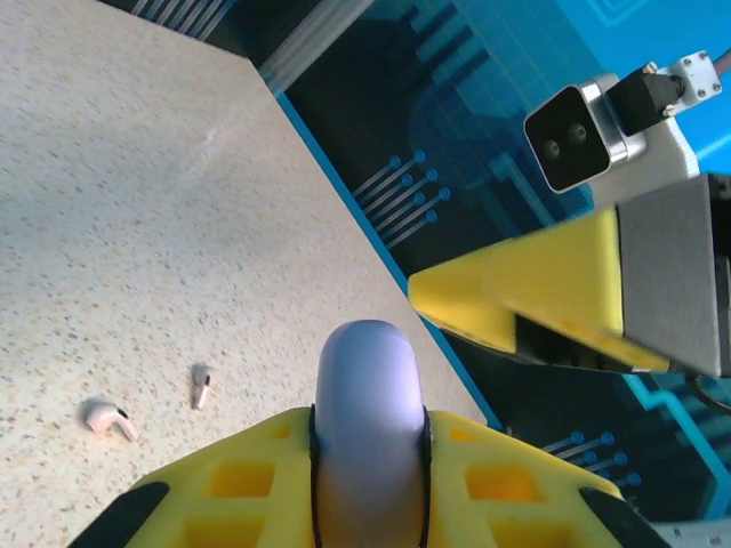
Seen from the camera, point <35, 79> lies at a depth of 36.1 cm.
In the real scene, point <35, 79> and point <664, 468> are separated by 90.3 cm, point to point.
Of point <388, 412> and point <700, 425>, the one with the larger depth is point <700, 425>.
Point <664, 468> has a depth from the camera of 66.3 cm.
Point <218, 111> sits 56.6 cm from the camera.
